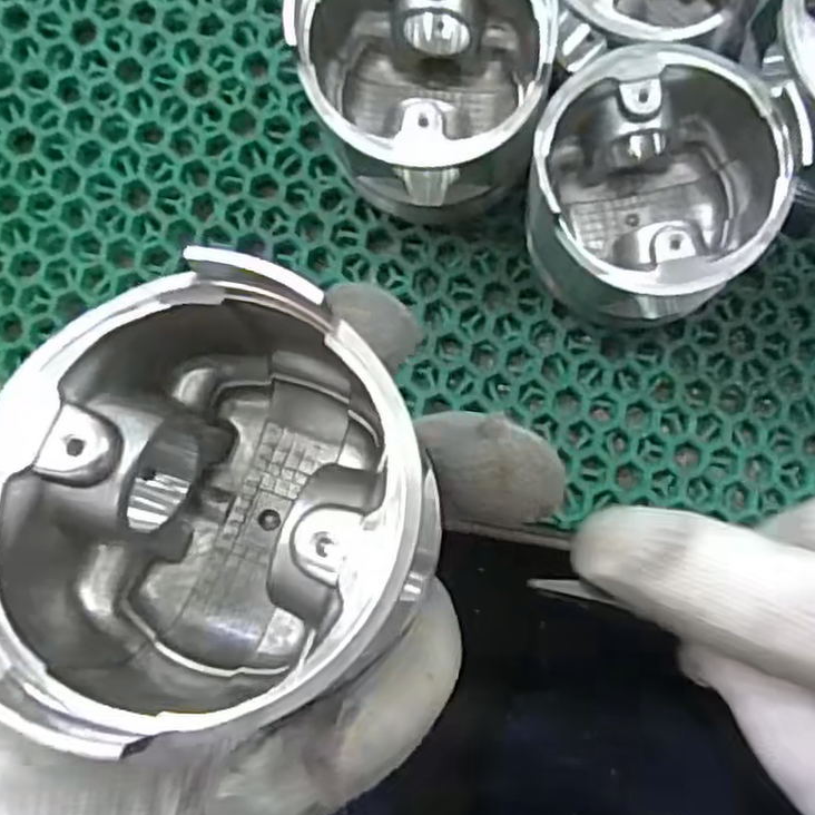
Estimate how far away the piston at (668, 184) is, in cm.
23.3
